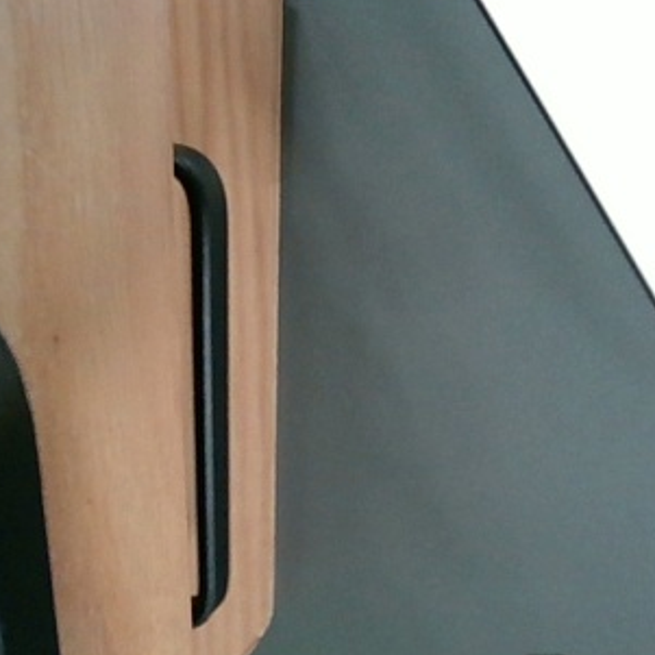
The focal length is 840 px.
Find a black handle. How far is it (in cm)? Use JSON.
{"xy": [194, 170], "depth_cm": 24.4}
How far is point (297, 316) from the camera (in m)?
0.39
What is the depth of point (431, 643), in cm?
42.2
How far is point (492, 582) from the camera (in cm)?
39.7
